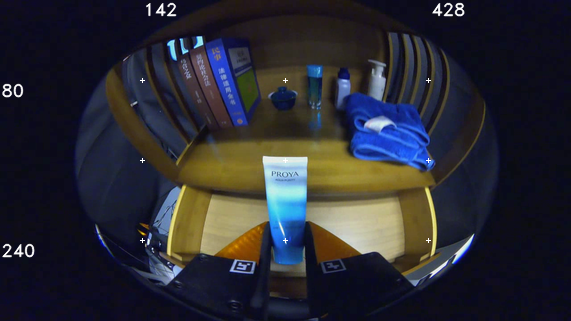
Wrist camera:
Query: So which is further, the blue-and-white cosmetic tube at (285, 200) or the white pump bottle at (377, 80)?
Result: the white pump bottle
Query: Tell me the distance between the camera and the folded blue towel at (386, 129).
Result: about 18.9 cm
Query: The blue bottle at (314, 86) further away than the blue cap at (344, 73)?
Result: yes
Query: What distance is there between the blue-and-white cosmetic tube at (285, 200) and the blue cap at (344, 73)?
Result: about 32.3 cm
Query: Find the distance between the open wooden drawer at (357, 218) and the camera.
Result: about 27.1 cm
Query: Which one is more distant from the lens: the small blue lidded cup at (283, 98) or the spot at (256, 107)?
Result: the spot at (256, 107)
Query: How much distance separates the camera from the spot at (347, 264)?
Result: about 5.7 cm
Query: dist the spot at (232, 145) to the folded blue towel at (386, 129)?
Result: about 29.3 cm
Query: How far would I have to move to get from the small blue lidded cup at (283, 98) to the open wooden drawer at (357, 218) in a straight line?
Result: about 35.7 cm
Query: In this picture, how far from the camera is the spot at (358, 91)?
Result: about 35.3 cm
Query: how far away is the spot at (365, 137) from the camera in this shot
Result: about 20.0 cm
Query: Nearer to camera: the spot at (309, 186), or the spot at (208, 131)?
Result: the spot at (309, 186)
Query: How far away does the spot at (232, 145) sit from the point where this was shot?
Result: about 29.0 cm
